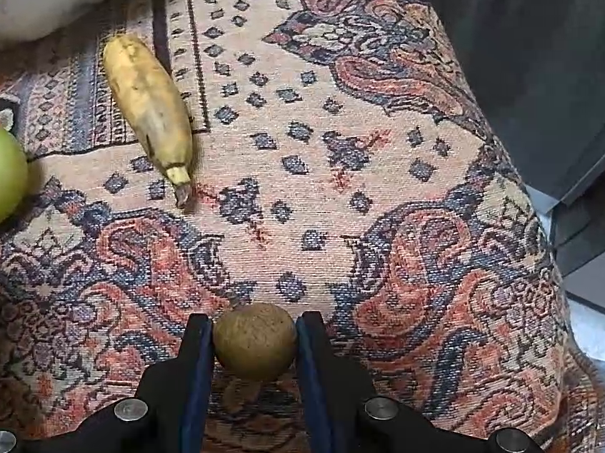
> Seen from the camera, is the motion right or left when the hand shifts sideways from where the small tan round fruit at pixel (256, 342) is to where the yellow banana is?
left
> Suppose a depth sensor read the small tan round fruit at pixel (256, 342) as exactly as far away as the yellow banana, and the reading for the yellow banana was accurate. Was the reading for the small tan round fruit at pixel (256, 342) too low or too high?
too high
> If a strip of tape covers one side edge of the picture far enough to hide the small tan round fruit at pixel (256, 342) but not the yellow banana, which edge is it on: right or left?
right
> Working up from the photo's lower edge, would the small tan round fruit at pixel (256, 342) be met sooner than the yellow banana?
yes
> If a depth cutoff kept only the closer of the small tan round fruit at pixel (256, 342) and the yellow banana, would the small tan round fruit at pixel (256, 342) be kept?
yes
